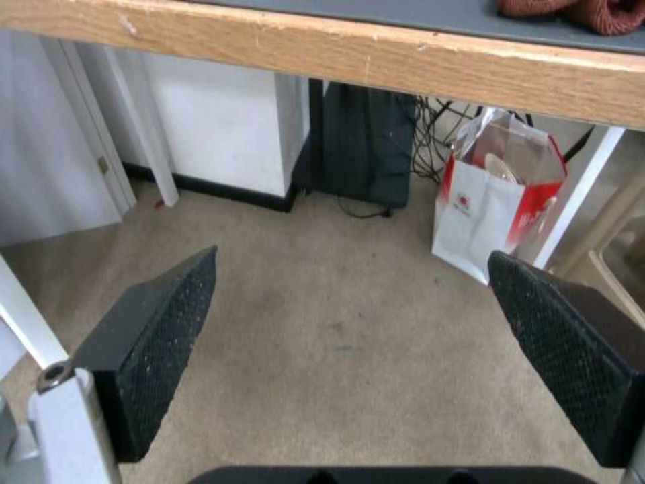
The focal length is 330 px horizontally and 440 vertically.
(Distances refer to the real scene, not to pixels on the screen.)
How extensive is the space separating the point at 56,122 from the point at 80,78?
4.79 inches

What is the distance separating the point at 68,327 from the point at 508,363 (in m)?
1.30

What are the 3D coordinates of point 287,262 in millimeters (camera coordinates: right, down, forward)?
(-108, 51, 1107)

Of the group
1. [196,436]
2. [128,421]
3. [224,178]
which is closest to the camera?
[128,421]

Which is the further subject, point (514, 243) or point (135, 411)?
point (514, 243)

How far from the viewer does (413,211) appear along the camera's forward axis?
3.942ft

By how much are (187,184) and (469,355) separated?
1.10 meters

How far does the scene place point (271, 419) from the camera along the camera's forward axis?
0.85m

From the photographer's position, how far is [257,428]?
843 millimetres

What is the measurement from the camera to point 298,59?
0.24m

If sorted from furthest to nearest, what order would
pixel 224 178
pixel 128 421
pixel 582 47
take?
pixel 224 178 > pixel 582 47 > pixel 128 421

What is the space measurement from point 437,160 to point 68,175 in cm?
133.8

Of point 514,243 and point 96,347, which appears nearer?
point 96,347

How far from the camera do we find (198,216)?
48.66 inches

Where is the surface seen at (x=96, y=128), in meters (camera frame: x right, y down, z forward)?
(-0.726, -0.279, 1.065)

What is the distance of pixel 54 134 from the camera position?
1003 millimetres

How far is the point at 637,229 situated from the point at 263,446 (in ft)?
4.25

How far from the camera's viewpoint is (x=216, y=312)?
101.8cm

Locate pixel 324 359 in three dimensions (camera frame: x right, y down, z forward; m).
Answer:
(0.012, 0.250, 0.929)

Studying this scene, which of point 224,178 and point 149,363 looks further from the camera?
point 224,178

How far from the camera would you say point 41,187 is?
1.07 meters

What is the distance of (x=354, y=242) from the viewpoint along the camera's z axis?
44.90 inches

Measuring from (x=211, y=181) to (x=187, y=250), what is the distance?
23.4cm
